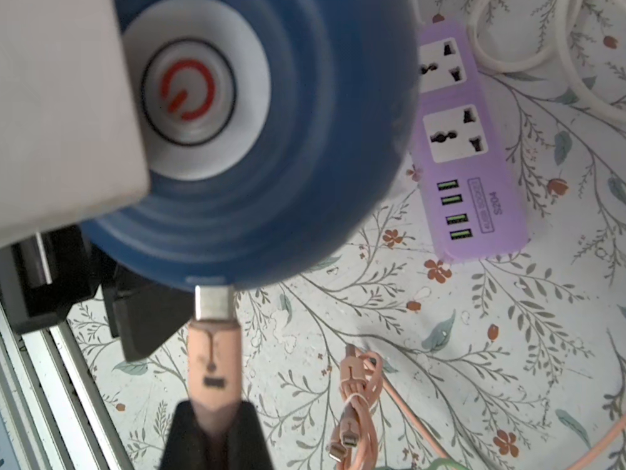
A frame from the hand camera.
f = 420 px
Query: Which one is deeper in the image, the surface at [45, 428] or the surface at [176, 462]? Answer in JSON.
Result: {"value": "surface at [45, 428]"}
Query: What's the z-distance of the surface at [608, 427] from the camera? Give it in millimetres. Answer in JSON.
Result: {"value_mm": 313}
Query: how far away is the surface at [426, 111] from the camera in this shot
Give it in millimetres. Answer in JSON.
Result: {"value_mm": 317}
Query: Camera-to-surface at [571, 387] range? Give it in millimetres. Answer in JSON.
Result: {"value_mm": 317}
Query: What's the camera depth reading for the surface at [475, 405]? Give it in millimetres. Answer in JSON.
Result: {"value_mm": 321}
